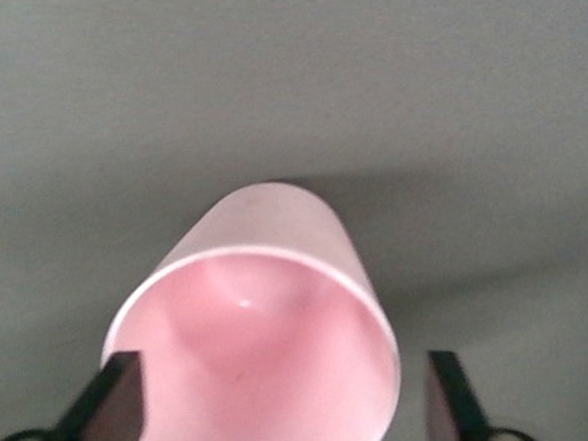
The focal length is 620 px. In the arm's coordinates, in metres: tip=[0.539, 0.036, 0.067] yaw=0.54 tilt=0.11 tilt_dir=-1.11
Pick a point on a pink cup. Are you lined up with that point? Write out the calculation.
Pink cup: at (260, 327)
Where the gripper would land: (283, 275)
Gap right in the picture ≈ -0.009 m
Gap up in the picture ≈ -0.018 m
Picture right, in the arm's axes = (cos(yaw), sin(yaw)) = (cos(0.54), sin(0.54)) = (0.858, 0.514)
Picture up, in the arm's axes = (-sin(yaw), cos(yaw)) = (-0.514, 0.858)
Move = gap right × picture right + gap up × picture up = -0.009 × (0.858, 0.514) + (-0.018) × (-0.514, 0.858) = (0.002, -0.020) m
Goal = tip + move = (0.539, 0.036) + (0.002, -0.020) = (0.541, 0.016) m
Length of the move = √(0.002² + (-0.020)²) = 0.02010 m
Lined up (within 0.02 m)? 0.02010 ≥ 0.02, so no
